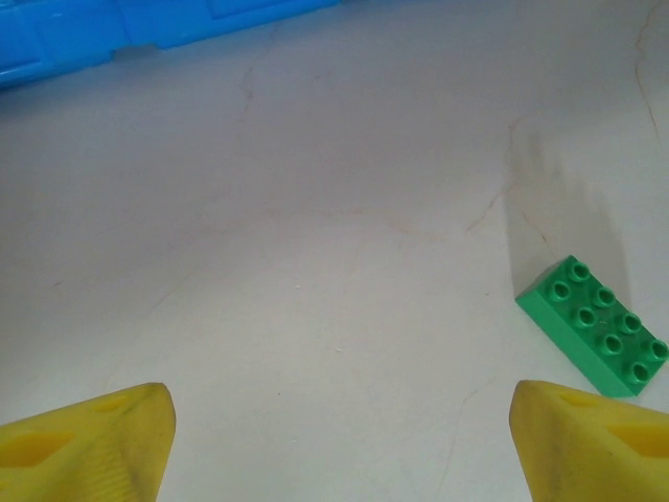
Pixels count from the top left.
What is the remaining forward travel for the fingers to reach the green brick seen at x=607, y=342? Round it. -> About 9 centimetres.
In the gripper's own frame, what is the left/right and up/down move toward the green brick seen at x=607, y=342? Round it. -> 13 centimetres right, then 5 centimetres down.
